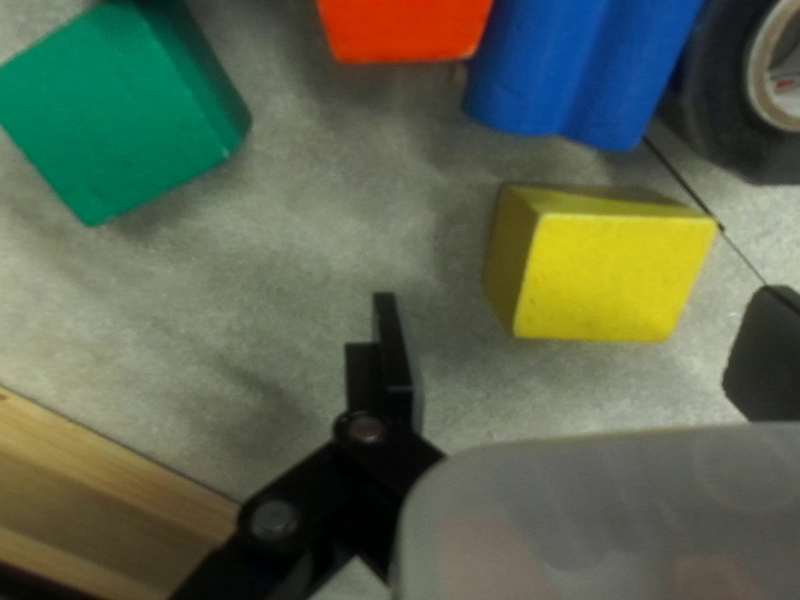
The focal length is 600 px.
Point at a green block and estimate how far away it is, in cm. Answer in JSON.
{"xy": [109, 110], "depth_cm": 12.0}
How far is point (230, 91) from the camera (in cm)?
13.8
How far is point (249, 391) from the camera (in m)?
0.202
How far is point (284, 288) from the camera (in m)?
0.178
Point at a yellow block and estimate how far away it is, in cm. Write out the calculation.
Location: (614, 272)
Edge pixels: (595, 340), (602, 188)
Size in the image = sqrt((602 - 595)^2 + (340 - 188)^2) = 152 px
True size: about 3.7 cm
Distance = focal length * true size / size in the image = 600 * 3.7 / 152 = 14.6 cm
